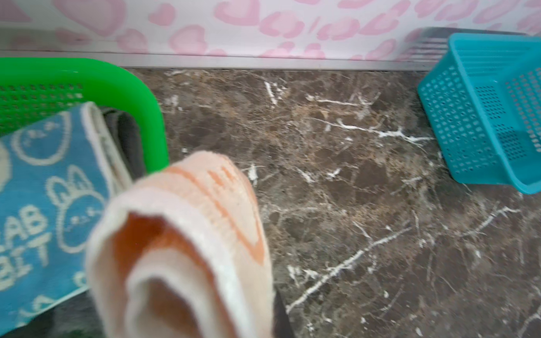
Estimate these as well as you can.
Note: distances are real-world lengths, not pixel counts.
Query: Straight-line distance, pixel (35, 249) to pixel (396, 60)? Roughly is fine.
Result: ~64 centimeters
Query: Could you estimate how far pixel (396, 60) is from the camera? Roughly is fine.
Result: ~56 centimeters
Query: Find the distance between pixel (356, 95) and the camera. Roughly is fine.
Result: ~48 centimeters
